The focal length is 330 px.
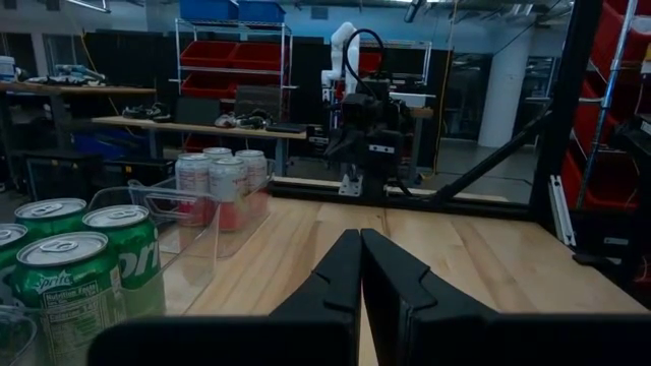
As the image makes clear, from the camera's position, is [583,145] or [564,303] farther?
[583,145]

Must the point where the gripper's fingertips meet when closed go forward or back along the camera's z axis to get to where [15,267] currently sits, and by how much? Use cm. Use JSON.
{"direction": "forward", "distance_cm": 12.1}

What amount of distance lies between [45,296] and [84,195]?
282.2 cm

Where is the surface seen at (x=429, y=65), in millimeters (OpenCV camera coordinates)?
(1287, -1524, 4141)

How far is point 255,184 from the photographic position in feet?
2.030

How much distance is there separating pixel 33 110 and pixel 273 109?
221.6 cm

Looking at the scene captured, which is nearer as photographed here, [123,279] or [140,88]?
[123,279]

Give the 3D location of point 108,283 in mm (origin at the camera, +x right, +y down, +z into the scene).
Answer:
(-169, 75, 252)

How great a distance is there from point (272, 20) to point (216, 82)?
0.894 meters

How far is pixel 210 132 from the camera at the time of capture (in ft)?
8.091

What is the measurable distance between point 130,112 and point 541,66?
4.740 metres

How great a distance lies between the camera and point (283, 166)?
9.539 feet

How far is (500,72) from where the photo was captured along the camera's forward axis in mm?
4274

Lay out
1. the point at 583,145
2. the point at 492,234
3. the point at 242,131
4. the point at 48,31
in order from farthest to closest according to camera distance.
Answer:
1. the point at 48,31
2. the point at 242,131
3. the point at 583,145
4. the point at 492,234

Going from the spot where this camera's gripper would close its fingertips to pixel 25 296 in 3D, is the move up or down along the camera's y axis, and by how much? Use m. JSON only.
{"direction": "down", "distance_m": 0.055}

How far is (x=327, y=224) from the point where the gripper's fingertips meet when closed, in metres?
0.539

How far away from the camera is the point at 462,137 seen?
446.4 cm

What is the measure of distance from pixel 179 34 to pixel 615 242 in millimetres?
4131

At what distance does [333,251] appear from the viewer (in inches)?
3.35

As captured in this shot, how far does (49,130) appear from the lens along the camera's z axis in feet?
9.770

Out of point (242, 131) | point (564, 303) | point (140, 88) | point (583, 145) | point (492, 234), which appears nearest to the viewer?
point (564, 303)

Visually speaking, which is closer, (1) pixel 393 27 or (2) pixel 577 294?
(2) pixel 577 294

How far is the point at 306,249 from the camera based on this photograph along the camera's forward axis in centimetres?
53.6

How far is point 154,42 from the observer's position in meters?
3.705

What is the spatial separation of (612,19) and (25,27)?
5784mm

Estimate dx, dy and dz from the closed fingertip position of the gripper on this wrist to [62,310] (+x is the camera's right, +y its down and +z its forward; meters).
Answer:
(-0.195, 0.068, 0.118)

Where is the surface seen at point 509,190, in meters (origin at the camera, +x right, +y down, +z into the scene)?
(1.861, 0.044, 3.362)
